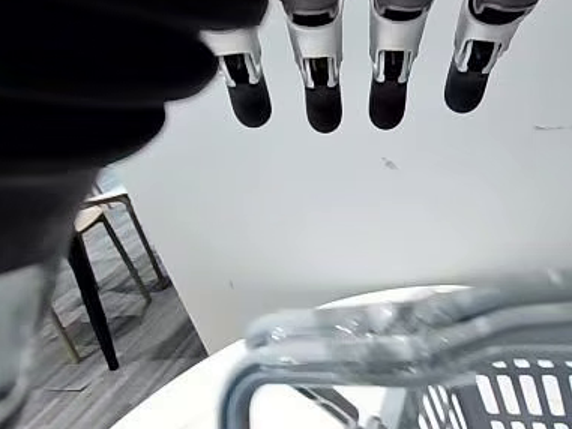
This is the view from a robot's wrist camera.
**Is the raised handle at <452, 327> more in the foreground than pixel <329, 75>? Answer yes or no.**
Yes

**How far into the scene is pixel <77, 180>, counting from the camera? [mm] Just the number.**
70

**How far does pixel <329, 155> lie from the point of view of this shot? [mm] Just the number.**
545

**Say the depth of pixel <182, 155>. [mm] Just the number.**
631

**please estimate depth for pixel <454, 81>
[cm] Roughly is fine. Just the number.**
15

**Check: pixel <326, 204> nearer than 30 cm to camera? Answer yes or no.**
No

